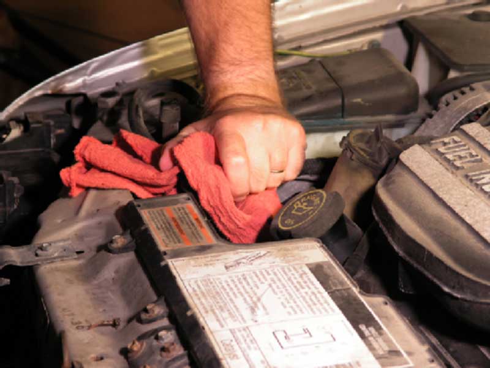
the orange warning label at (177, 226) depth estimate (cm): 81.7
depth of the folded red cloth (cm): 87.4
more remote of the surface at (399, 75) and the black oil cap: surface at (399, 75)
